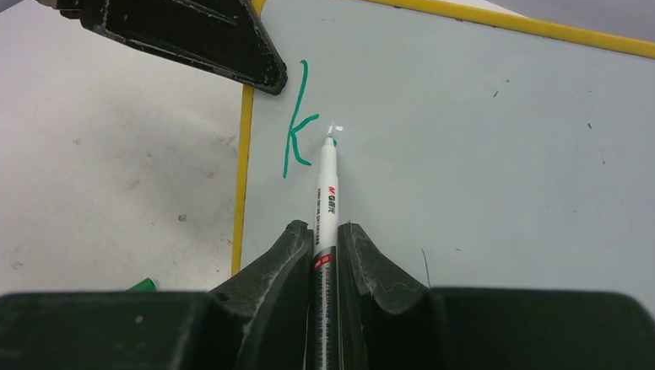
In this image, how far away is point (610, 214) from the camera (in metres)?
0.185

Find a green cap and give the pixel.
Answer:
[143,284]

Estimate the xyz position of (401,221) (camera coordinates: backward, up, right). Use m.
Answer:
(-0.210, -0.021, 0.042)

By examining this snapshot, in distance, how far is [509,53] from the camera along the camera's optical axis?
16.3cm

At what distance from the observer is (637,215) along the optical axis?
0.182 metres

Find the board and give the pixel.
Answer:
(500, 152)

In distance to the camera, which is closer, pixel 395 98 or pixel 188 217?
pixel 395 98

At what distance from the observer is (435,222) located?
20.6 centimetres

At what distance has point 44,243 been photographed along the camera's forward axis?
298mm

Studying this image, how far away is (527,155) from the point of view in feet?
0.593

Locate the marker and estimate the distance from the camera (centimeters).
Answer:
(327, 182), 15.7 centimeters

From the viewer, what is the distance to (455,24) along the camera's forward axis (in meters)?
0.162

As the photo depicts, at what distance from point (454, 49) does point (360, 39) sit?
0.043 metres

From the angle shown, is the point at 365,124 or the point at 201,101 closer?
the point at 365,124

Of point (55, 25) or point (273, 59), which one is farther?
point (55, 25)

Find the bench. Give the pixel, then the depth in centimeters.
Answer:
(105, 168), 33.6 centimeters

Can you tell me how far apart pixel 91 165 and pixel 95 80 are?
0.112 meters

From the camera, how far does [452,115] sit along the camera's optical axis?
17.9 centimetres

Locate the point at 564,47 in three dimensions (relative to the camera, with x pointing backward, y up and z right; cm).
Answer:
(-15.9, 6.1, 10.5)

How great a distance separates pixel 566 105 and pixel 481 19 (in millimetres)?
58

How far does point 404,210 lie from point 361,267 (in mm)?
120
